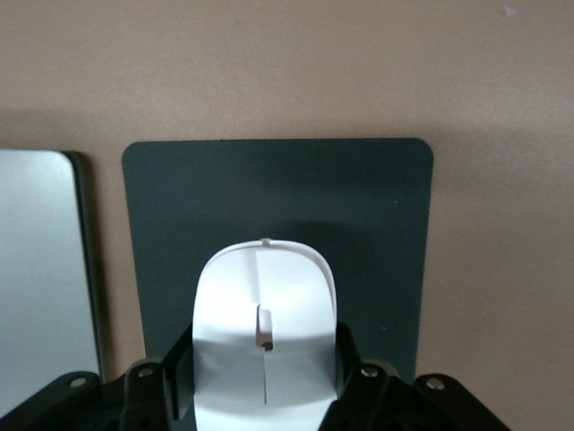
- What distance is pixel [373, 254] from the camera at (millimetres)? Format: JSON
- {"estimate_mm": 192}
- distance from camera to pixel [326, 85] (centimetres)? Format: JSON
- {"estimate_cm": 17.3}
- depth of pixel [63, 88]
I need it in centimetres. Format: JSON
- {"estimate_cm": 17.6}
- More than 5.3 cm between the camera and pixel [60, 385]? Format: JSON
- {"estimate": true}
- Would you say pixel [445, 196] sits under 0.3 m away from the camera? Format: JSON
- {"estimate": true}
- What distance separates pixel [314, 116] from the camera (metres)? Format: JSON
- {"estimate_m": 0.176}
